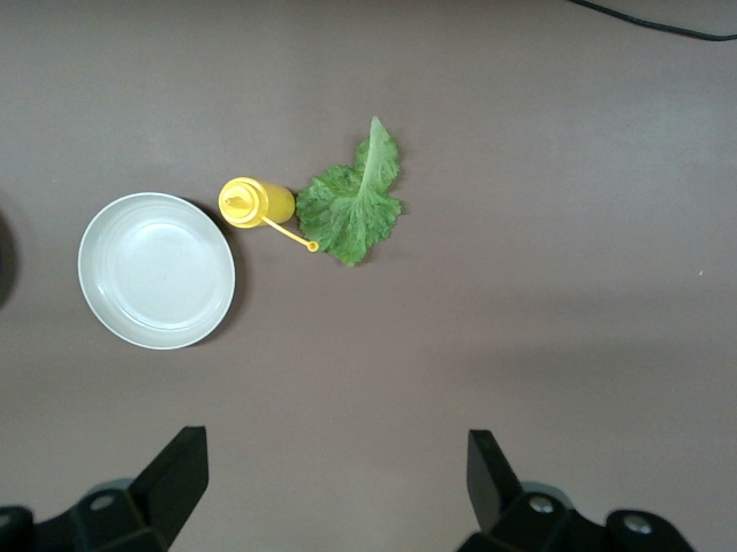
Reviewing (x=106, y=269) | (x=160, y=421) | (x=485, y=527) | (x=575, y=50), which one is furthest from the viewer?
(x=160, y=421)

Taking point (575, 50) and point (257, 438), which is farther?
point (257, 438)

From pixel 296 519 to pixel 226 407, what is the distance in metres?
0.19

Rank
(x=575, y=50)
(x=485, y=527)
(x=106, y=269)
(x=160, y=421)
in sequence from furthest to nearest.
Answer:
(x=160, y=421) > (x=106, y=269) > (x=575, y=50) > (x=485, y=527)

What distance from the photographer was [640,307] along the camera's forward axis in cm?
56.7

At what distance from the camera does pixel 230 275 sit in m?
0.55

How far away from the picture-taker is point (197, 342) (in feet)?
1.94

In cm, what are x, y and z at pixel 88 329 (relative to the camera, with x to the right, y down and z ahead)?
(-37.9, 6.9, 59.2)

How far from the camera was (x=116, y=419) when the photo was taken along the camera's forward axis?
2.008 feet

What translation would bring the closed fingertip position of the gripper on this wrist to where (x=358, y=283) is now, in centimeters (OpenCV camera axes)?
(-0.6, -5.3, 40.9)

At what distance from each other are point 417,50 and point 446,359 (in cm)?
38.5

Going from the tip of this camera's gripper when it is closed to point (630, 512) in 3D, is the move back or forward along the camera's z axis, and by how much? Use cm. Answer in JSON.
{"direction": "back", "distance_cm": 6.3}

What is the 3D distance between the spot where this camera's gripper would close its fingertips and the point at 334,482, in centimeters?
51.0

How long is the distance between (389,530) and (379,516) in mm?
26

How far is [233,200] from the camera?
1.347ft

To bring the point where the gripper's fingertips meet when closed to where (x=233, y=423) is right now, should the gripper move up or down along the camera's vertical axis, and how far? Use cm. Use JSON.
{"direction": "down", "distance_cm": 14.0}

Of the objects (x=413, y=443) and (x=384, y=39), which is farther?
(x=413, y=443)

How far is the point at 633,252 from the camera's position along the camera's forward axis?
55.6 centimetres

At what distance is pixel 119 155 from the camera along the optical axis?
554mm

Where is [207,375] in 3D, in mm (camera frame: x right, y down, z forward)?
(-220, 132, 598)

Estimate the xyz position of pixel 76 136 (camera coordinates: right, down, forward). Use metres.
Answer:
(-0.368, -0.177, 0.551)

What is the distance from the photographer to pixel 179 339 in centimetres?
56.9

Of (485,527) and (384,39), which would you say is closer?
(485,527)

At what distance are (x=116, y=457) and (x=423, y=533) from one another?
17.55 inches

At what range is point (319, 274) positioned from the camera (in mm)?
572

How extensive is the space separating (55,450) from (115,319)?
9.02 inches

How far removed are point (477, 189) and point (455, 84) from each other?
12.7 centimetres
